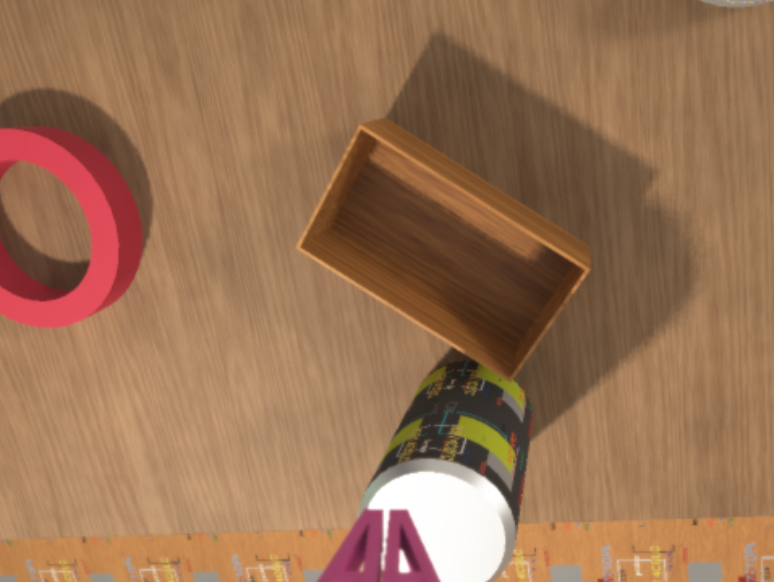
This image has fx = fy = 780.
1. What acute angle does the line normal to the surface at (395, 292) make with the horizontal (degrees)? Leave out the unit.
0
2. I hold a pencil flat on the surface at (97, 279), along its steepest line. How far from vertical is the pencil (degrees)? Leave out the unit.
90
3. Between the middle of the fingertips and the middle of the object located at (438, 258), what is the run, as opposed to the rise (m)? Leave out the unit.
0.029
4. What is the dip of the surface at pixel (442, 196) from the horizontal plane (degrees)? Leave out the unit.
0
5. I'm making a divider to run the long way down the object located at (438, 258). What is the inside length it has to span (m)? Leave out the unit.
0.116
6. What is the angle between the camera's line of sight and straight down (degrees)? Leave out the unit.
20
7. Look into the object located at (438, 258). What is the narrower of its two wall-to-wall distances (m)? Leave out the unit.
0.062
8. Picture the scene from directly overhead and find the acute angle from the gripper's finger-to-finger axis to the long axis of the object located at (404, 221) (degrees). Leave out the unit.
30
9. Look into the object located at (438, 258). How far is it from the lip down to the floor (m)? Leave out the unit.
0.047
